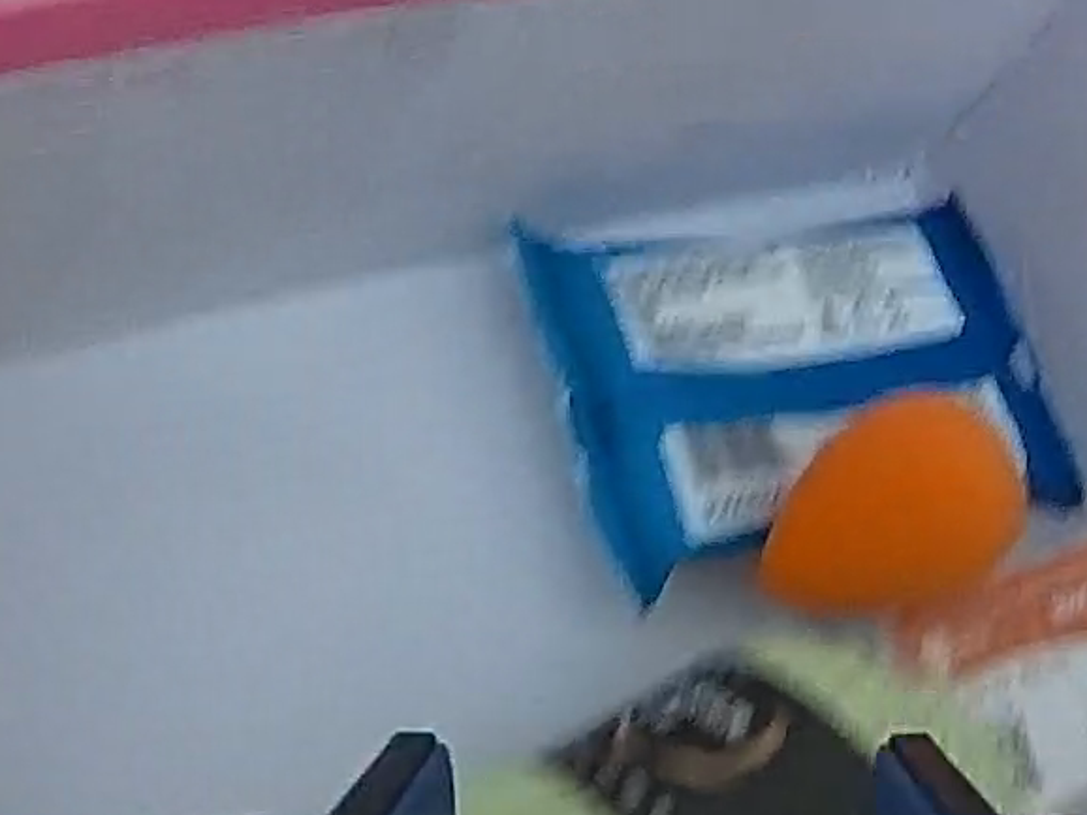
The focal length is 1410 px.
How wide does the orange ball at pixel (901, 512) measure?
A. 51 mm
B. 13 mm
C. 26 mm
A. 51 mm
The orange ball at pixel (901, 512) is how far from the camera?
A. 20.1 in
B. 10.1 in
B. 10.1 in
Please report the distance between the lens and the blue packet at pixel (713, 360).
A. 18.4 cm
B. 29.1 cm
B. 29.1 cm
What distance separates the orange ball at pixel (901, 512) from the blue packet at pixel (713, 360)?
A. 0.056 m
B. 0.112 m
A. 0.056 m
